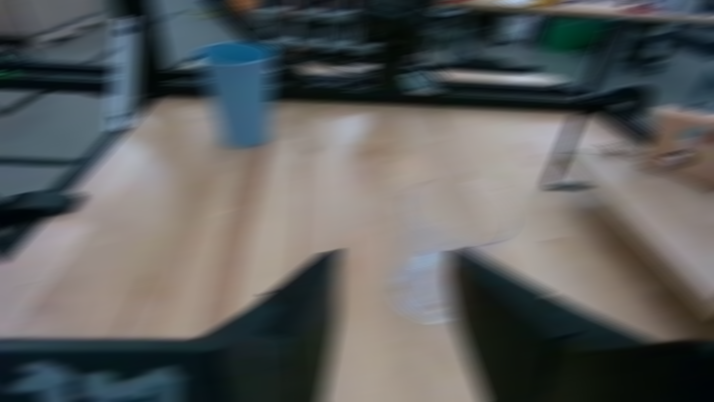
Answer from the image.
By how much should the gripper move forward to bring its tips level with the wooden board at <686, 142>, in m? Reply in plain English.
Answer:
Looks like 0.26 m.
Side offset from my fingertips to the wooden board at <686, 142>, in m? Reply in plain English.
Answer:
0.31 m to the right, more or less.
